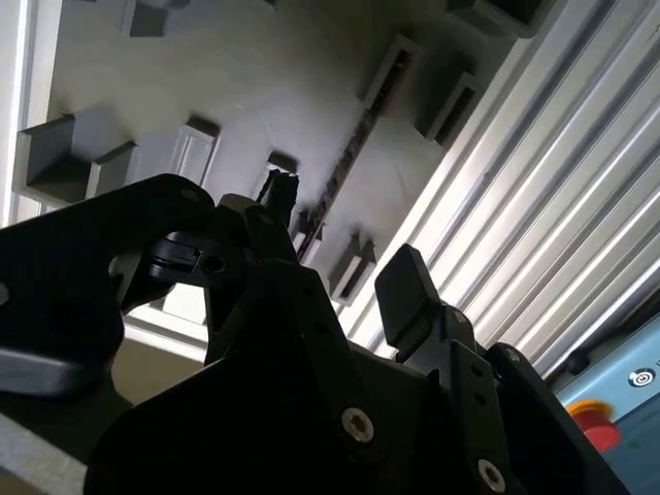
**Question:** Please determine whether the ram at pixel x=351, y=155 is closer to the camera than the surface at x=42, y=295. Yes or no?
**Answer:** No

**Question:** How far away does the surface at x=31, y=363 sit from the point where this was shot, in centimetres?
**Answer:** I'd say 5.5 cm.

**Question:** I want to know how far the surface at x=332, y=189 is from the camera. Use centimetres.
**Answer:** About 23.0 cm from the camera.

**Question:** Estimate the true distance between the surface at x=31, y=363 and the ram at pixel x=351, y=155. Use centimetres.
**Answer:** roughly 18.6 cm

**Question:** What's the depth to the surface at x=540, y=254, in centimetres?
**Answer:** Roughly 27.0 cm.

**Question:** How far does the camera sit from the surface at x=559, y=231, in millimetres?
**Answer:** Somewhere near 262 mm.

